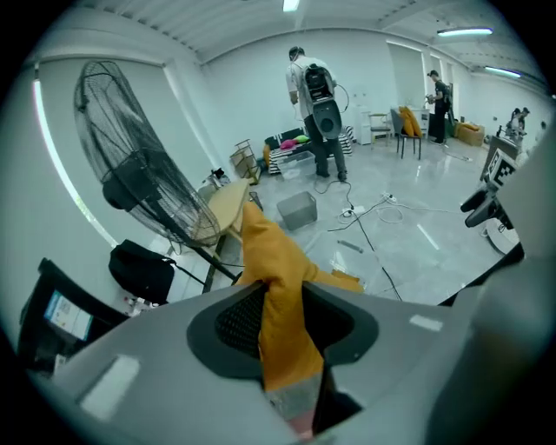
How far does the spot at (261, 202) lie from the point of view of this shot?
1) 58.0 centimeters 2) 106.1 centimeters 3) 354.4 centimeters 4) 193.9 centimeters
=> 4
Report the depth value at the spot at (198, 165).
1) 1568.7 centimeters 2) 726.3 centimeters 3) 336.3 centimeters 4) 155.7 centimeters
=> 4
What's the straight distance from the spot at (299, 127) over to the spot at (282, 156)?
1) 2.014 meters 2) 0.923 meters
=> 2
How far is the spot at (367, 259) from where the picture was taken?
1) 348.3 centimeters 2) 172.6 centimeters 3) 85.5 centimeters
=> 3
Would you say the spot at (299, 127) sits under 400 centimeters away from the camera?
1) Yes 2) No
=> 1
